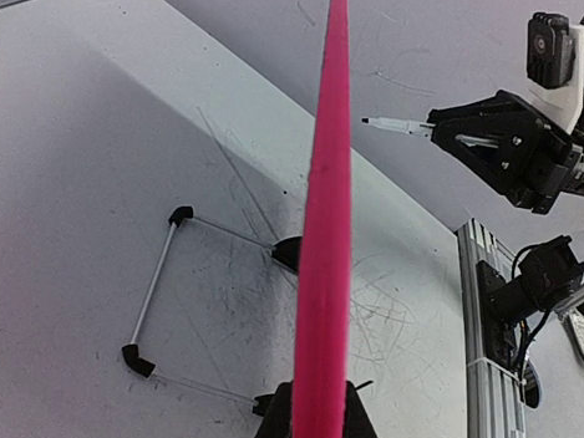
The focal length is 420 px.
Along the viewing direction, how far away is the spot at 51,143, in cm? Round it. The depth is 32 centimeters.
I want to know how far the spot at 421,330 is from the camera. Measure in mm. About 481 millimeters.
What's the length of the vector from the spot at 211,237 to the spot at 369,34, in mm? My estimate is 399 millimeters.
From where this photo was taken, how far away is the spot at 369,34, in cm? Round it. That's 58 centimeters.
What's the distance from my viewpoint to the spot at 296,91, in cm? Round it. The spot at 296,91 sits about 65 centimeters away.
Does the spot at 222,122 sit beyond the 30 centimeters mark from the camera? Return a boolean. true
